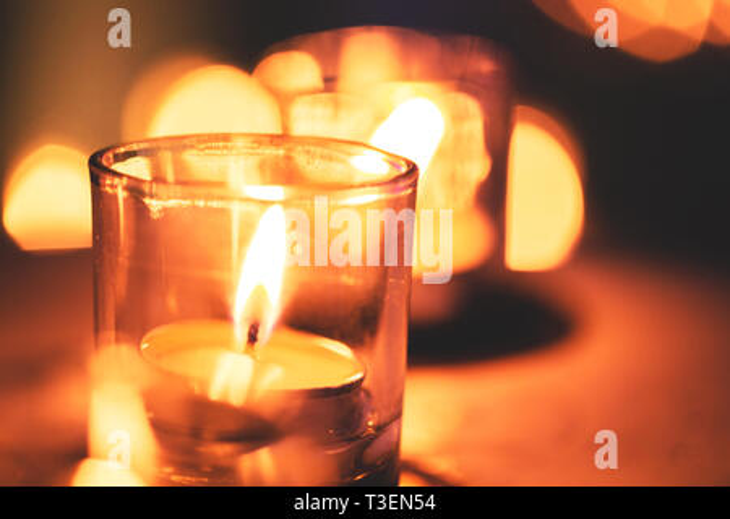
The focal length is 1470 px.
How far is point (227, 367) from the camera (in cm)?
24.7
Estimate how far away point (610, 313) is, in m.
0.345
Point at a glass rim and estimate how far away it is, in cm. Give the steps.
Location: (214, 192)
Edges: (88, 162), (416, 169)
Apparent size = √((416 - 88)² + (169 - 162)²) = 328 px
True size ≈ 5.5 cm
Distance from the camera = focal length × true size / apparent size = 1470 × 5.5 / 328 = 24.6 cm
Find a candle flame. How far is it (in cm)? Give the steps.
Location: (261, 279)
Edges: (249, 343), (276, 205)
Apparent size = √((276 - 249)² + (343 - 205)²) = 141 px
True size ≈ 2.4 cm
Distance from the camera = focal length × true size / apparent size = 1470 × 2.4 / 141 = 25.0 cm
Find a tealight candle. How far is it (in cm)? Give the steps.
Location: (255, 364)
Edges: (141, 349), (364, 373)
Apparent size = √((364 - 141)² + (373 - 349)²) = 224 px
True size ≈ 3.8 cm
Distance from the camera = focal length × true size / apparent size = 1470 × 3.8 / 224 = 24.9 cm
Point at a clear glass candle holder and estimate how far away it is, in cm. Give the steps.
Location: (258, 304)
Edges: (200, 135), (323, 482)
Apparent size = √((323 - 200)² + (482 - 135)²) = 368 px
True size ≈ 6.3 cm
Distance from the camera = focal length × true size / apparent size = 1470 × 6.3 / 368 = 25.2 cm
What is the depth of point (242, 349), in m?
0.254
